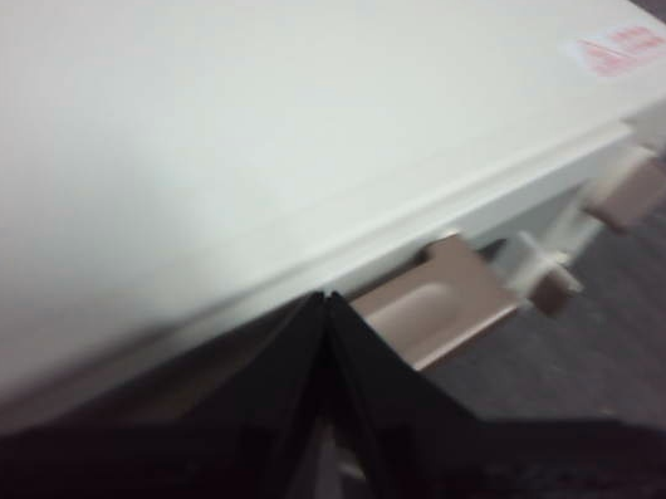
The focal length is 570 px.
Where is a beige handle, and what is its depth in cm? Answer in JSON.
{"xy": [447, 298], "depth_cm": 14.0}
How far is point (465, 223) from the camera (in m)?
0.164
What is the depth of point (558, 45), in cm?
21.1
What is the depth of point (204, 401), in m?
0.086
